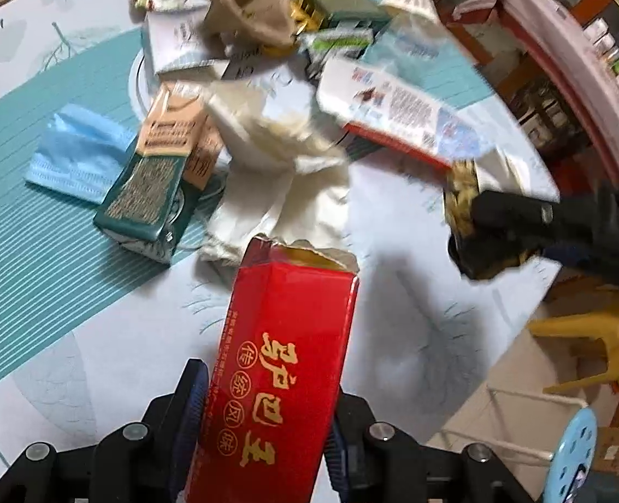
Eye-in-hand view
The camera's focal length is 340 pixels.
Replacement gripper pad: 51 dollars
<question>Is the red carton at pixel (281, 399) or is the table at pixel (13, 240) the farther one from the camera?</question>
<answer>That would be the table.</answer>
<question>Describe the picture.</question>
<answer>A black gripper holds a red box with gold Chinese characters above a table scattered with cartons, wrappers, crumpled paper and a blue face mask.</answer>
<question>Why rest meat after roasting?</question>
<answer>Resting lets the juices settle so the meat stays moist when cut.</answer>
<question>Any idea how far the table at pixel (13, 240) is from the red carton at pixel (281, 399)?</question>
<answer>I get 0.200 meters.</answer>
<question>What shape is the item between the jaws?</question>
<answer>A long rectangular box</answer>
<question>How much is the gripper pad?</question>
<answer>51 dollars</answer>
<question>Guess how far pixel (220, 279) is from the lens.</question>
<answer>Its depth is about 0.190 meters.</answer>
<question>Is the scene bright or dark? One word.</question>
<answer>Bright</answer>
